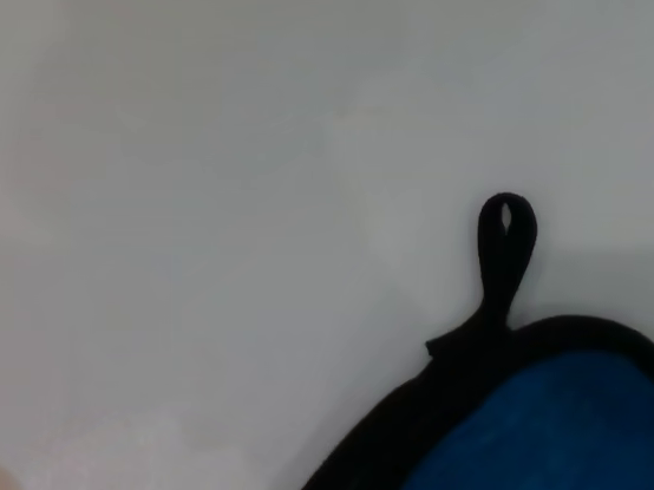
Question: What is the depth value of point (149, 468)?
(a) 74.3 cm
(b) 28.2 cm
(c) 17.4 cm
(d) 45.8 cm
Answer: (c) 17.4 cm

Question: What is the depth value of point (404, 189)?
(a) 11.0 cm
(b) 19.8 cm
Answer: (b) 19.8 cm

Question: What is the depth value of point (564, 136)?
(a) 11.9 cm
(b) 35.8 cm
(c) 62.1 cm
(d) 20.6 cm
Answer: (d) 20.6 cm

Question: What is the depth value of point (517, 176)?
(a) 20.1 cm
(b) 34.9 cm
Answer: (a) 20.1 cm

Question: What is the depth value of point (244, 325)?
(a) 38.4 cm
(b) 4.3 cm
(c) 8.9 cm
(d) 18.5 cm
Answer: (d) 18.5 cm

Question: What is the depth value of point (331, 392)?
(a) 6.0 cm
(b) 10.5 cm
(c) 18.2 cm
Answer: (c) 18.2 cm

